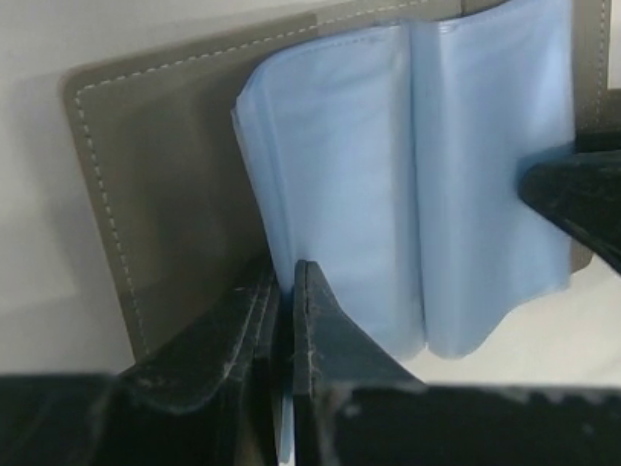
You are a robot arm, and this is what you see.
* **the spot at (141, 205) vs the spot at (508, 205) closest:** spot at (141, 205)
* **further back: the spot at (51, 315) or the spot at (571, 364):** spot at (571, 364)
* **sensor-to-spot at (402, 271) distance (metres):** 0.17
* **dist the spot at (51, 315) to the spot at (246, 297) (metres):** 0.06
